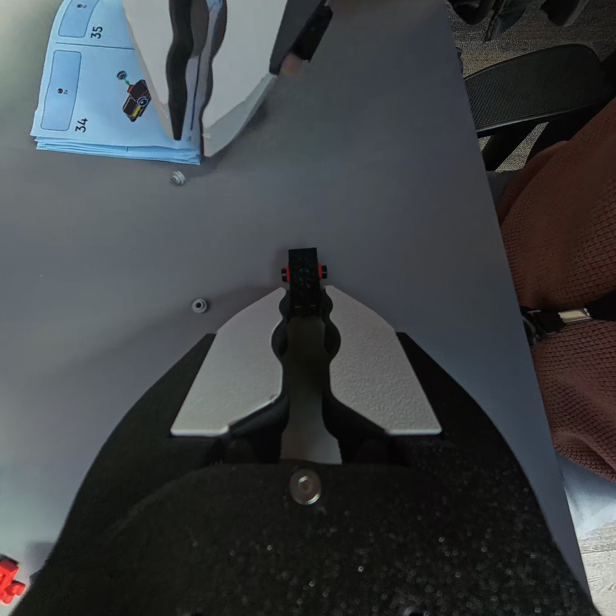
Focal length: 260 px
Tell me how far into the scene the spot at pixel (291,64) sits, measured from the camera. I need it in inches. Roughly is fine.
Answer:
Approximately 6 in.
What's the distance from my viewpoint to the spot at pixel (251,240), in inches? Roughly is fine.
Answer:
Roughly 6 in from the viewpoint.
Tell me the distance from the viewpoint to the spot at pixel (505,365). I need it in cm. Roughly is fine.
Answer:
Maybe 15 cm.
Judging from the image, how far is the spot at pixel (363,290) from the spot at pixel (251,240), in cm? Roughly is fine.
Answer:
Approximately 7 cm.
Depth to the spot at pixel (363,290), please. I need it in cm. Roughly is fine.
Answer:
About 15 cm.
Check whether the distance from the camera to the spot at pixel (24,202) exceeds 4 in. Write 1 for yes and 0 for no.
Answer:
1
